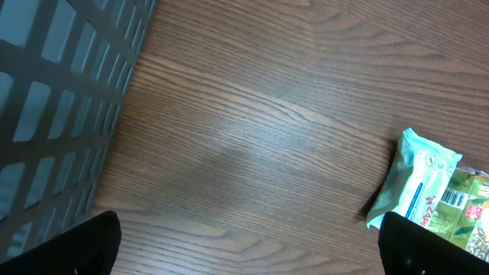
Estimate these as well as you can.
**Question:** How far left/right must the TCP travel to sit in line with the green packet at pixel (x=459, y=224)?
A) right 25.3 centimeters
B) left 25.3 centimeters
**Answer:** A) right 25.3 centimeters

**Question:** fingers to the long packet at pixel (x=423, y=166) how far
A) 55.4 centimeters
B) 26.6 centimeters
**Answer:** B) 26.6 centimeters

**Question:** If I'm looking through this camera, how far away is the green packet at pixel (x=459, y=224)?
A) 56.6 centimeters
B) 29.0 centimeters
C) 110.4 centimeters
D) 14.9 centimeters
**Answer:** B) 29.0 centimeters

